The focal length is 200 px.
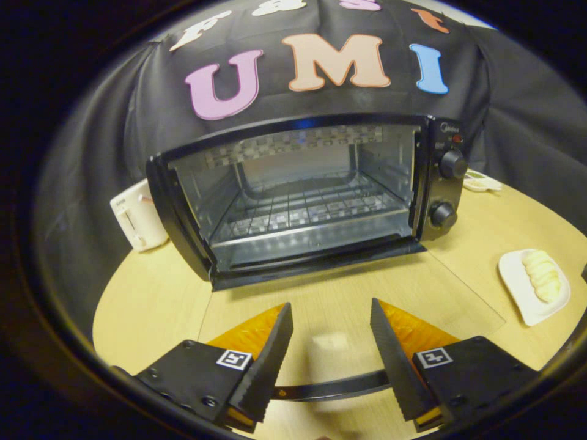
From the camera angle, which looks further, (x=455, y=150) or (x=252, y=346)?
(x=455, y=150)

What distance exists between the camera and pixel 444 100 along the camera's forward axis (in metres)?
0.472

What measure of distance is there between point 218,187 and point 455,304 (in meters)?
0.345

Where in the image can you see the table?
[155, 305]

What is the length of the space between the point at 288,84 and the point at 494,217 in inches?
27.78

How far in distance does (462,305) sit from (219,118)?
793mm

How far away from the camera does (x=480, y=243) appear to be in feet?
0.689

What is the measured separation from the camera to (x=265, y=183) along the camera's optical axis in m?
0.392

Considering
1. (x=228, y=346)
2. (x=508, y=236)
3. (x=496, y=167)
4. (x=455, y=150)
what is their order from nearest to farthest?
1. (x=228, y=346)
2. (x=455, y=150)
3. (x=508, y=236)
4. (x=496, y=167)

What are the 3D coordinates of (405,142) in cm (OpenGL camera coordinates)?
(12.2, 10.4, -18.6)

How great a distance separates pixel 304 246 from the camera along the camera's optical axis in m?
0.237

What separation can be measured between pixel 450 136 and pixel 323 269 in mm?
222

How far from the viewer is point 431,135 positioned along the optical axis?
0.149 m

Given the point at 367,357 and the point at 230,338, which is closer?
the point at 230,338

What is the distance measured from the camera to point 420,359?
0.048 m

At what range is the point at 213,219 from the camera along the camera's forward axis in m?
0.239

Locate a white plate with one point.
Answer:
[522,299]

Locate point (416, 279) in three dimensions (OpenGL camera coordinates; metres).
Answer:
(0.142, -0.081, -0.193)

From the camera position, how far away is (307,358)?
14.0 centimetres
